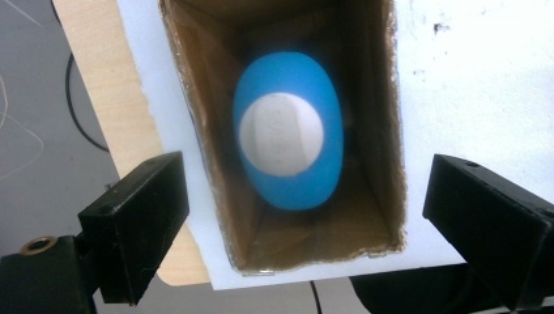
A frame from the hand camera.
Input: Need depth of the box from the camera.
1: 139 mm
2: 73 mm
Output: 1
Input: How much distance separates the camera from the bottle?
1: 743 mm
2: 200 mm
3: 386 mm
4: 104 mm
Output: 4
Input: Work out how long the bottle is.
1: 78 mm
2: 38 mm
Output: 1
